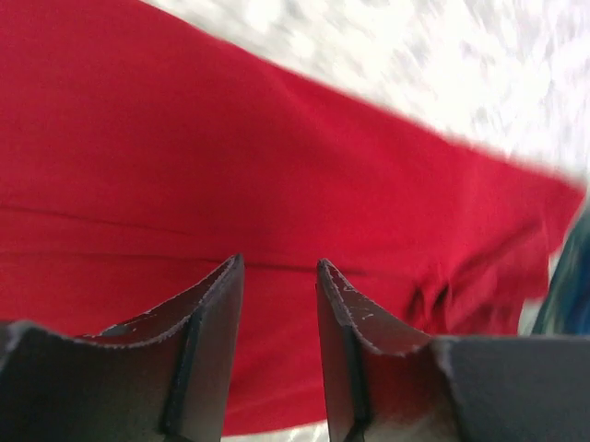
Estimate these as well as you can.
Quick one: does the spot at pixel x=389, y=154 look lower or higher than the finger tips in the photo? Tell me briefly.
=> In the photo, the spot at pixel x=389, y=154 appears higher than the finger tips.
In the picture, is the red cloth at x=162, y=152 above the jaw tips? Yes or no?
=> Yes.
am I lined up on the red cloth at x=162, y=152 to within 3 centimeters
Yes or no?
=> No.
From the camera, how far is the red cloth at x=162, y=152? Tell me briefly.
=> About 17.1 centimeters.
